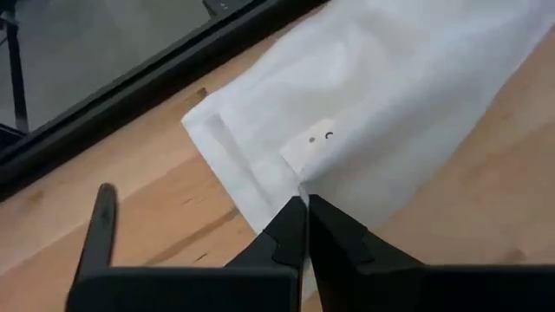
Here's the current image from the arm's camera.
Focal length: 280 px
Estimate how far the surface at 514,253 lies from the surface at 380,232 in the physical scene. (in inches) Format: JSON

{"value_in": 2.2}

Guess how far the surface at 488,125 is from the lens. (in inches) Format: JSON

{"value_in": 5.6}

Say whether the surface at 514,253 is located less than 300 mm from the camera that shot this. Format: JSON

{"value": true}

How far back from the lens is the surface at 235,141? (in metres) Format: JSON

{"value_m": 0.165}

